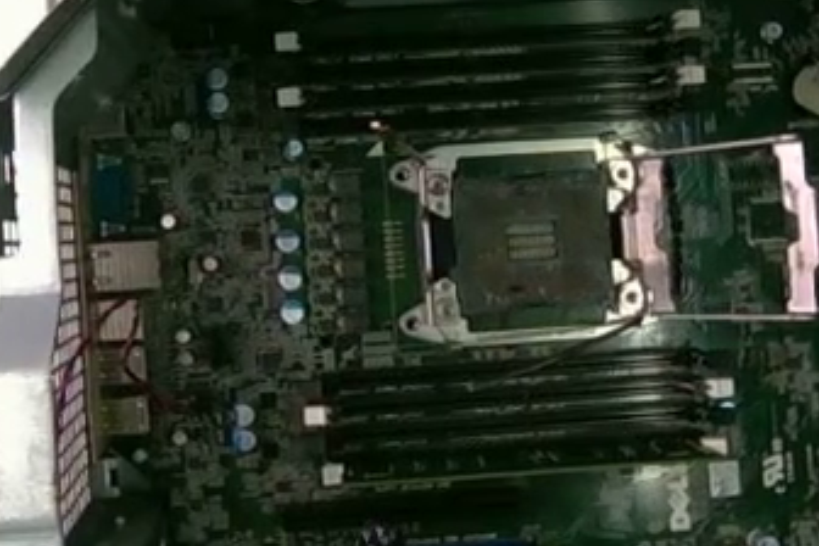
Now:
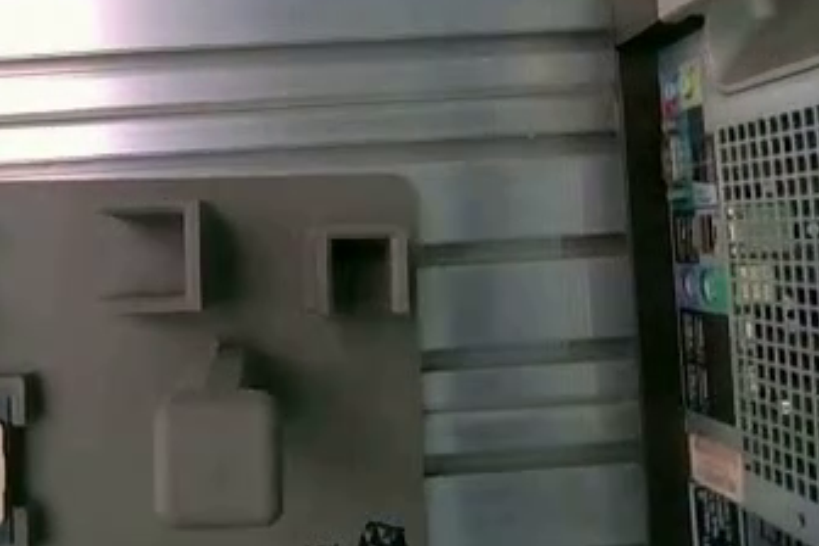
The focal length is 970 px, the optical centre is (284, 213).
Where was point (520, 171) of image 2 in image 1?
out of view
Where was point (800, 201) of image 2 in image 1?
hidden
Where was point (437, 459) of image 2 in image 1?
out of view
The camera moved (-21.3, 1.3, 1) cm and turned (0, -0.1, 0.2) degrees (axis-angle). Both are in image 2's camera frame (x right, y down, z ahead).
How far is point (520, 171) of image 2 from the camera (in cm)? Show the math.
In image 1: out of view, so can't triangulate
Depth ≈ 36.9 cm
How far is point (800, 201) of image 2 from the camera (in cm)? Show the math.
In image 1: hidden, so can't triangulate
Depth ≈ 26.7 cm
